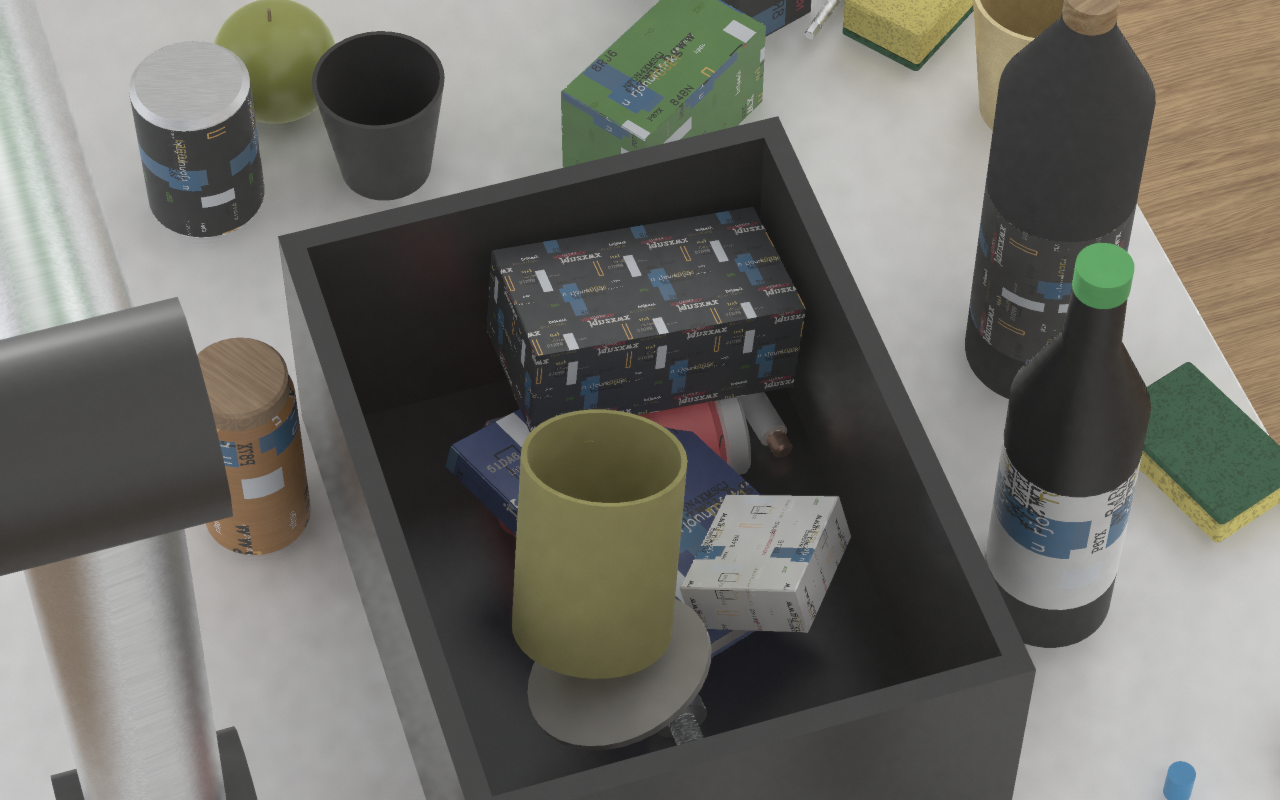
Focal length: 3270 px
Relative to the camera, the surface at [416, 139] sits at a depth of 204 centimeters.
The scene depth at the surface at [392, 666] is 182 centimeters.
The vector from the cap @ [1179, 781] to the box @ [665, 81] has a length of 56 centimeters.
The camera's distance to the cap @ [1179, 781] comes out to 181 centimeters.
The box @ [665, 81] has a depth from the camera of 205 centimeters.
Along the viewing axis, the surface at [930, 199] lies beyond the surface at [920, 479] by 34 centimeters.
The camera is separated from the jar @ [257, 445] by 183 centimeters.
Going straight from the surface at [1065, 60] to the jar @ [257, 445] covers 50 centimeters.
